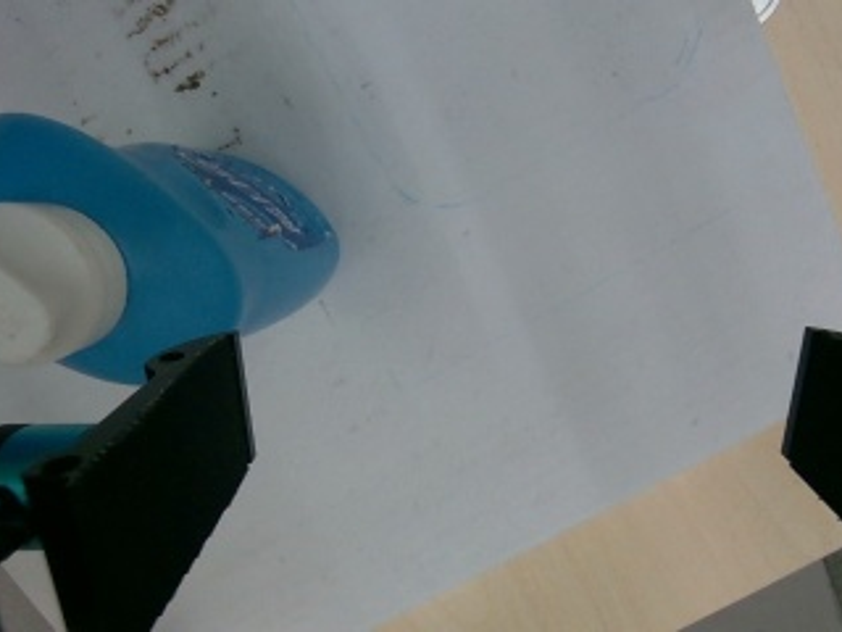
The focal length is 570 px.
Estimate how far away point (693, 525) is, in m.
0.36
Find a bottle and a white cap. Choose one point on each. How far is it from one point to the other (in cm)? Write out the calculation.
Bottle: pixel (111, 254), depth: about 12.0 cm
White cap: pixel (22, 269), depth: about 10.1 cm
Offset across the image: about 0.7 cm
Depth offset = 12.0 - 10.1 = 1.9 cm
Straight-line distance = sqrt(offset across the image^2 + depth offset^2) = sqrt(0.7^2 + 1.9^2) = 2.0 cm
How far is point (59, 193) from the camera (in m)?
0.13
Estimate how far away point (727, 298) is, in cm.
31.6
